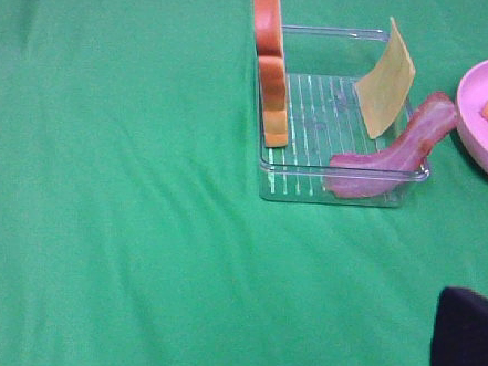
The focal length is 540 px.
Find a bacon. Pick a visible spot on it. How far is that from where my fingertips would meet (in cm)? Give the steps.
Where the fingertips would meet: pixel (212, 329), depth ~ 12.1 cm
Bacon: pixel (434, 118), depth ~ 43.0 cm
Ahead = object depth - fingertip depth = 43.0 - 12.1 = 30.9 cm
Right of the fingertips ~ 17.4 cm
Down from the fingertips ~ -8.4 cm
Total distance = sqrt(ahead**2 + right**2 + down**2) = sqrt(30.9**2 + 17.4**2 + (-8.4)**2) = 36.4 cm
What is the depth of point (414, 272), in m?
0.426
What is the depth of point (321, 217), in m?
0.455
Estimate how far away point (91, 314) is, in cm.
38.8
